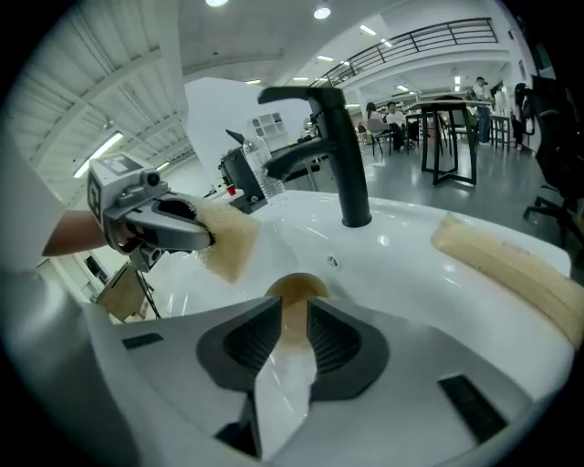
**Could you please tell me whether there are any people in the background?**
Yes, there are several people in the background.

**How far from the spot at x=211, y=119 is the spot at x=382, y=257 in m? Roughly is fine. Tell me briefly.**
About 3.9 metres, straight-line.

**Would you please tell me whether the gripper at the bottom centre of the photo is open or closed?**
It is partly open, with a gap between its two dark fingers.

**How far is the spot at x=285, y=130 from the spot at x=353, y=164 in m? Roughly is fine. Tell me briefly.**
Somewhere around 4.7 metres.

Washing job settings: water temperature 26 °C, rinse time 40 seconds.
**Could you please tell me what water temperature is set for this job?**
The water temperature is set to 26 °C.

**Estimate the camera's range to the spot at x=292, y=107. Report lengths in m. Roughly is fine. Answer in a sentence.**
It's roughly 3.6 metres from the lens.

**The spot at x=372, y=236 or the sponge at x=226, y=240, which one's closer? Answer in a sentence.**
The nearer one is the sponge at x=226, y=240.

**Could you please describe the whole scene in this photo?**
A wide-angle view shows a white sink with a black faucet, with a gripper in the foreground and a second gripper on the left holding a tan sponge. A long tan object rests on the right side of the sink. Behind it is a large, bright indoor room with tables, chairs, several people and an upper level with a railing.

